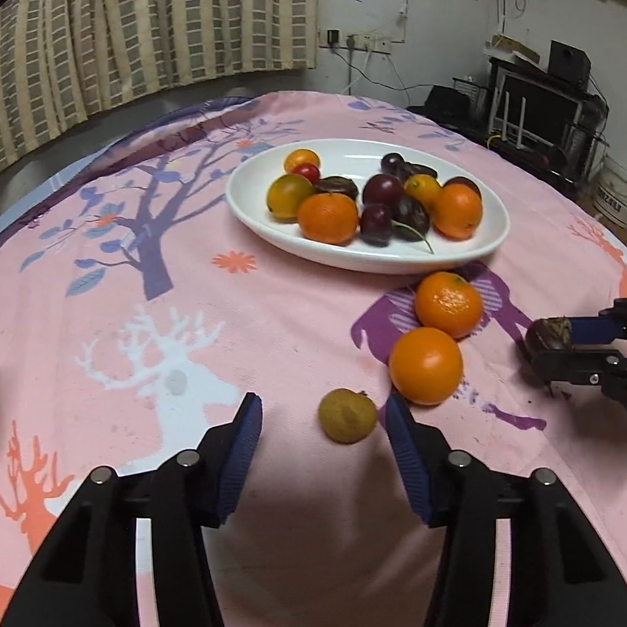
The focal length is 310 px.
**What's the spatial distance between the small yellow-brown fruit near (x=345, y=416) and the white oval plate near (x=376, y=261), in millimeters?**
90 millimeters.

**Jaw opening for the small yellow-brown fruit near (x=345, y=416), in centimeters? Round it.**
3 centimeters.

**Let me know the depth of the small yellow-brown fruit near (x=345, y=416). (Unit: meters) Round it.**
0.13 meters.

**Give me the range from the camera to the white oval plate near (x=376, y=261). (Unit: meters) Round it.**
0.17 meters.

